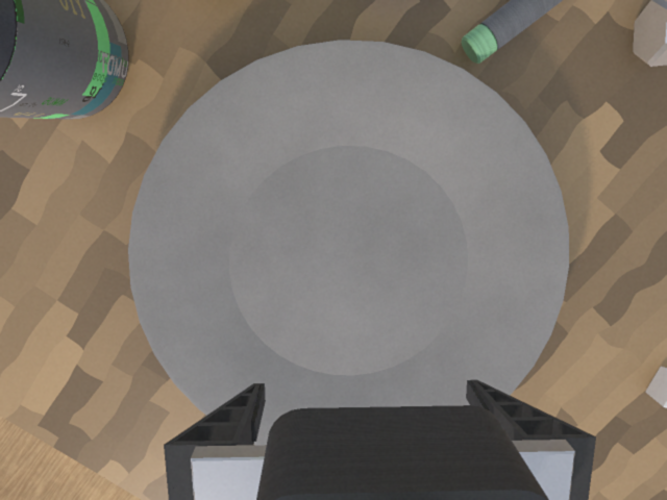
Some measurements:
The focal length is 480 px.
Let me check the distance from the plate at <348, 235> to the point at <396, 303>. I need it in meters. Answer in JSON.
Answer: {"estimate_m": 0.055}
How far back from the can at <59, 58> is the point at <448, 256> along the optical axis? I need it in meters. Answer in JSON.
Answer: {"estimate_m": 0.098}
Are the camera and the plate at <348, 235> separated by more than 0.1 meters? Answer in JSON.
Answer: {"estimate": true}
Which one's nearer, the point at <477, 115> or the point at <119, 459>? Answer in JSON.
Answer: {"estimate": "point at <477, 115>"}
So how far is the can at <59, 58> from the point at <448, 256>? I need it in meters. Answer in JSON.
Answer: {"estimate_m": 0.229}
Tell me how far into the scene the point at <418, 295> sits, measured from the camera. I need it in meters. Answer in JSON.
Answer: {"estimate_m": 0.308}
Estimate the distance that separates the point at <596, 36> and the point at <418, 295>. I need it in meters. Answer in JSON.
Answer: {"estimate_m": 0.182}
